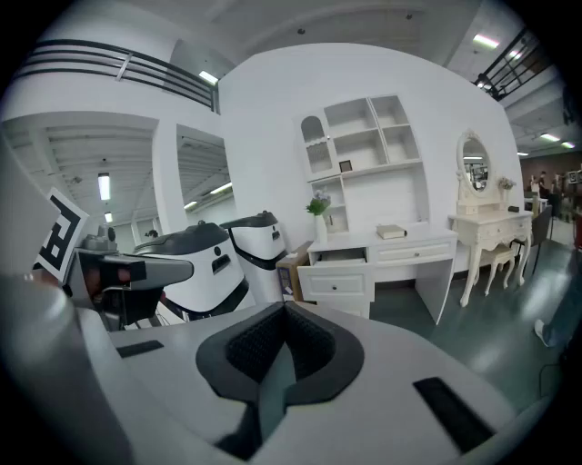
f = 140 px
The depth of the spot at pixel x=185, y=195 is 13.4 feet.
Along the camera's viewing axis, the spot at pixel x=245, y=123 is 5.0 feet out.
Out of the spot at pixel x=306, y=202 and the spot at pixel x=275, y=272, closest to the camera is the spot at pixel x=275, y=272.
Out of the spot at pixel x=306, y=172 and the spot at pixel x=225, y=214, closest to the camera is the spot at pixel x=306, y=172.
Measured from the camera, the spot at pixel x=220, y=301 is 2.1 feet away.
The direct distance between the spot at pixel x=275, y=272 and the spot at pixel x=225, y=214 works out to 12.2 feet.
